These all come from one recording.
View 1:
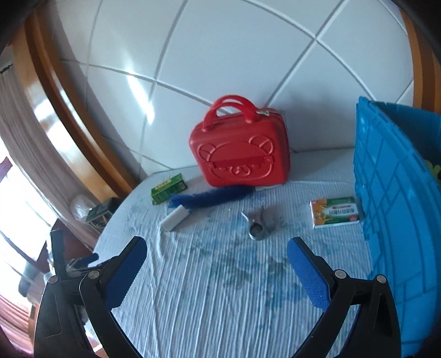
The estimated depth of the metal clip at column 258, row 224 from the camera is 44.1 cm.
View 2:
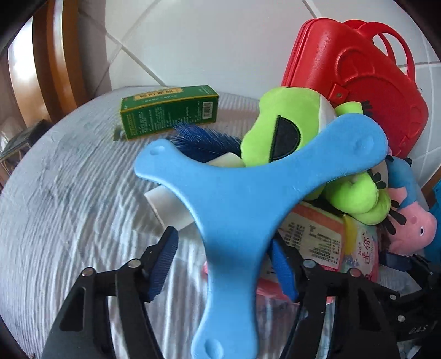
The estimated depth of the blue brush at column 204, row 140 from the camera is 21.0 cm.
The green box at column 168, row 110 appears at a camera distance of 22.3 cm.
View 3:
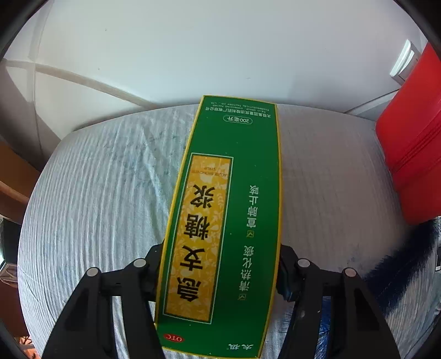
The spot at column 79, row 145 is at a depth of 15.3 cm.
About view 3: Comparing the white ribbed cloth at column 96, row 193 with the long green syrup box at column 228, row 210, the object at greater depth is the white ribbed cloth.
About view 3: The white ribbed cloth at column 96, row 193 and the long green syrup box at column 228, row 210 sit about 13.0 cm from each other.
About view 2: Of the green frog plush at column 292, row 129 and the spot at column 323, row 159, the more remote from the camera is the green frog plush at column 292, row 129.
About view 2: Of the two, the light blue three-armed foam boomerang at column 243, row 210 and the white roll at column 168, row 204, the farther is the white roll.
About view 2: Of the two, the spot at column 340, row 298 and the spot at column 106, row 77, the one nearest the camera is the spot at column 340, row 298.
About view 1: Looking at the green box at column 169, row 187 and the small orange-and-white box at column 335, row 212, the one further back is the green box.
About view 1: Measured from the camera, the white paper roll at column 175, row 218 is 55.1 cm away.
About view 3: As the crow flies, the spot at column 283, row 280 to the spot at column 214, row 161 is 7.3 cm.
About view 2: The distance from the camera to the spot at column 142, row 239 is 14.1 cm.
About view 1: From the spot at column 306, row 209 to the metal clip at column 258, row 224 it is 14.5 cm.
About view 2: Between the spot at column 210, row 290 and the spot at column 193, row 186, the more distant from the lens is the spot at column 193, row 186.
